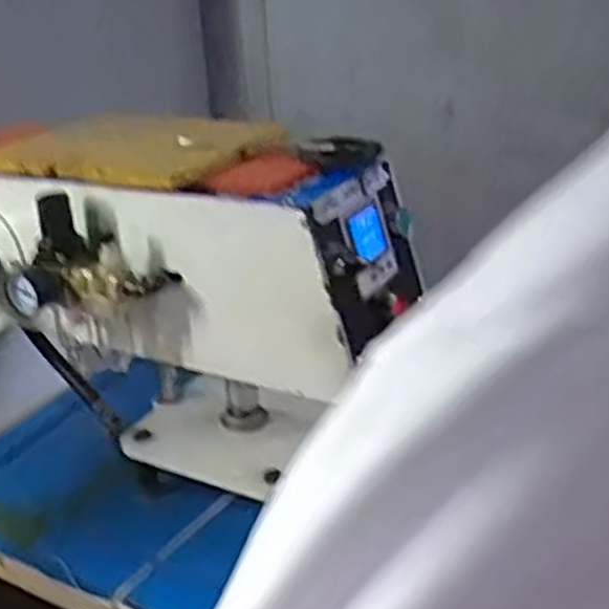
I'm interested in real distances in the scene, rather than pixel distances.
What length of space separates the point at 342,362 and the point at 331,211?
12.1cm

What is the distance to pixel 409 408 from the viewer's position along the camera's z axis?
0.23 m

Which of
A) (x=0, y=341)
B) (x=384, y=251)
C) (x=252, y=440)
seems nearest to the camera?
(x=384, y=251)

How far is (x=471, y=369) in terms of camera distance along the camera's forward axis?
0.746 ft

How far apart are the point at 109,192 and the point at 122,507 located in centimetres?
33.2

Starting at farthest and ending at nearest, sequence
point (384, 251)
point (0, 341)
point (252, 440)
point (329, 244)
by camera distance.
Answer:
point (0, 341) → point (252, 440) → point (384, 251) → point (329, 244)

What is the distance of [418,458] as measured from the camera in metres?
0.23

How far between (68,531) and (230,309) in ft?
0.99

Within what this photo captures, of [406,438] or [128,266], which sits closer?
[406,438]

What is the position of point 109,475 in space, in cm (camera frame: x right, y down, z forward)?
(-20.8, 18.3, 86.1)

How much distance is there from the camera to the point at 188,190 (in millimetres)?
658

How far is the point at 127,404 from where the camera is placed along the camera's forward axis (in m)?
0.92

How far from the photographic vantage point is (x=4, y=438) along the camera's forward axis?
36.28 inches

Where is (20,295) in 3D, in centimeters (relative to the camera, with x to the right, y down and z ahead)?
(-24.5, -0.8, 68.5)

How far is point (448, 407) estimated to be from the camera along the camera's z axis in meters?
0.23

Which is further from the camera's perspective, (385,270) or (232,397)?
(232,397)

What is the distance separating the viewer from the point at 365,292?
2.219 ft

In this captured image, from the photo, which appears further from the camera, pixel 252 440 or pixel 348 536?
pixel 252 440

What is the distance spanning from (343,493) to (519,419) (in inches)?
2.11

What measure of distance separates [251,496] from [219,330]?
0.516 feet

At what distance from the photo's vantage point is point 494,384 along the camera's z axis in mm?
227

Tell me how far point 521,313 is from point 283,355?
46.7 centimetres

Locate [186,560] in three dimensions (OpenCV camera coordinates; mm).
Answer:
(-114, 245, 781)
